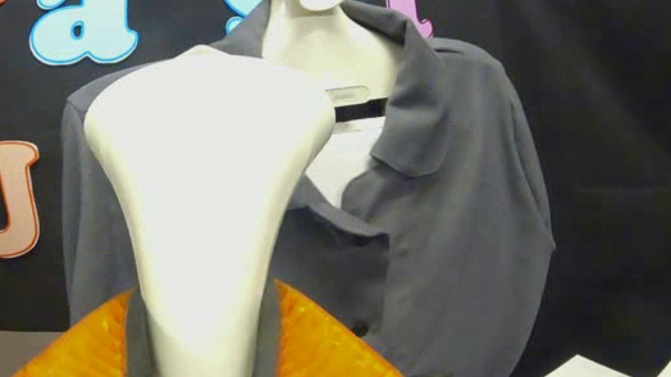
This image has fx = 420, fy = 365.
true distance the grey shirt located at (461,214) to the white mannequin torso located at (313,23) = 22.6 centimeters
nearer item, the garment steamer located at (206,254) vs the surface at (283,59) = The garment steamer located at (206,254)
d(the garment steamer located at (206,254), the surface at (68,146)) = 20.8 centimeters
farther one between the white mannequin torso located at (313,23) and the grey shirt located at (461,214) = The grey shirt
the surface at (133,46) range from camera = 78.2 centimeters
